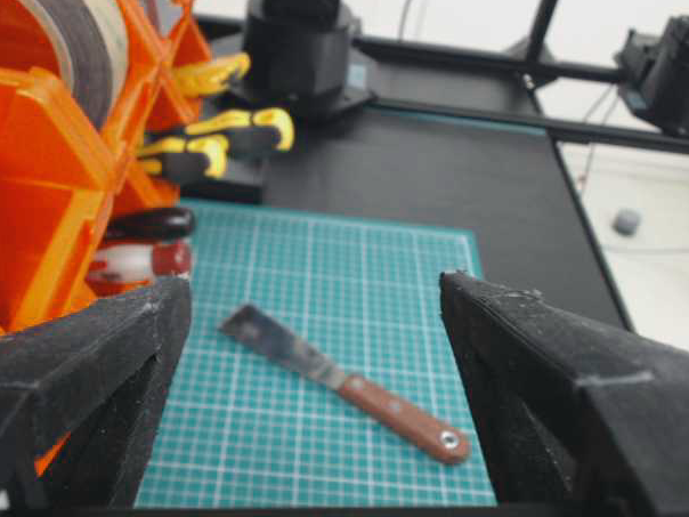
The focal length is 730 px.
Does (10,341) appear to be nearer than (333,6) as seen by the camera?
Yes

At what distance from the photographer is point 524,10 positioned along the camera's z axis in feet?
7.134

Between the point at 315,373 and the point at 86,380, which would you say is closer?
the point at 86,380

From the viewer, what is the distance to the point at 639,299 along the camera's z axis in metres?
2.056

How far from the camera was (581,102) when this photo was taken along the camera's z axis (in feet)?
7.528

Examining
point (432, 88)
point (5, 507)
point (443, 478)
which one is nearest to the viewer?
point (5, 507)

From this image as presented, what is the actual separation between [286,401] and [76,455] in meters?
0.412

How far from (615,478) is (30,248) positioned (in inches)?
10.01

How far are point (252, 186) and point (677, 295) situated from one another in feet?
5.738

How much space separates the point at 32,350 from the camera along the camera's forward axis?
0.107m

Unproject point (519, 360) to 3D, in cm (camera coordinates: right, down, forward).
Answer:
(2.8, 1.6, 11.8)

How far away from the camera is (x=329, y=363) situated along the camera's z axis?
21.99 inches

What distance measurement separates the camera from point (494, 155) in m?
0.858

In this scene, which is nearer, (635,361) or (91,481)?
(635,361)

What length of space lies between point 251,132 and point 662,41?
29.95 inches

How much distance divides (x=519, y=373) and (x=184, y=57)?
0.505 meters

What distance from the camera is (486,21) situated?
7.188ft

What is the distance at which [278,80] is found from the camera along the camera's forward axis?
0.852m

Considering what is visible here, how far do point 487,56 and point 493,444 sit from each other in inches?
39.68

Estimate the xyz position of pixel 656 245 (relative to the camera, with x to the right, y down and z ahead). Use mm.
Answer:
(972, -39, 2276)

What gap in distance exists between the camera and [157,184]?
0.443 meters

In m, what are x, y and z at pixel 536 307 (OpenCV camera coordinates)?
(0.035, 0.009, 0.131)

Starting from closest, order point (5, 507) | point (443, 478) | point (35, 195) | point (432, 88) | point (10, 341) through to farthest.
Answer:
point (5, 507) → point (10, 341) → point (35, 195) → point (443, 478) → point (432, 88)
